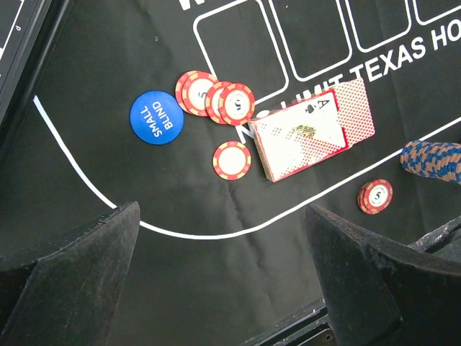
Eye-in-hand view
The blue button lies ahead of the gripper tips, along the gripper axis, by 12.9 centimetres.
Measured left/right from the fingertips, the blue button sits 6.3 centimetres to the left.
